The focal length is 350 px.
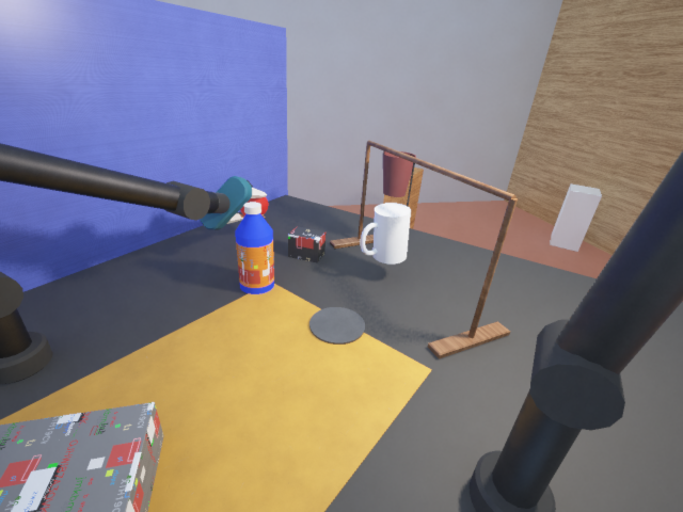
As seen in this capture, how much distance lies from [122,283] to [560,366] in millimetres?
743

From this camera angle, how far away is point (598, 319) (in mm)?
241

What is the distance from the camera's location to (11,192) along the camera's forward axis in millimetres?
591

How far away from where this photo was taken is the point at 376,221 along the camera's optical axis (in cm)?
69.2

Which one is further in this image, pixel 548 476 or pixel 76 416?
pixel 76 416

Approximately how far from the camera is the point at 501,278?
0.802m

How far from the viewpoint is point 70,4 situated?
58.7cm

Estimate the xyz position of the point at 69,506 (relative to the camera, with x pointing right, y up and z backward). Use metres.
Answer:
(-0.229, -0.211, -0.292)

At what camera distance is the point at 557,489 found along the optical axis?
39.0 cm

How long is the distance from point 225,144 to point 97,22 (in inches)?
14.36

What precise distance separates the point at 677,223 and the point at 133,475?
0.456 meters

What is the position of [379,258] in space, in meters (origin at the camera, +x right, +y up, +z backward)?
(0.079, -0.006, -0.721)

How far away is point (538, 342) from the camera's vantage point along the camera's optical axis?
304mm

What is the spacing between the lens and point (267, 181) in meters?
1.137

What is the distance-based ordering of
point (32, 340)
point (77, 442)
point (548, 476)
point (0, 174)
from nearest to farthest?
point (548, 476) < point (77, 442) < point (0, 174) < point (32, 340)

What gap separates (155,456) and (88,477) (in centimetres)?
7.2

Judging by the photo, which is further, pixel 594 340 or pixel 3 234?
pixel 3 234
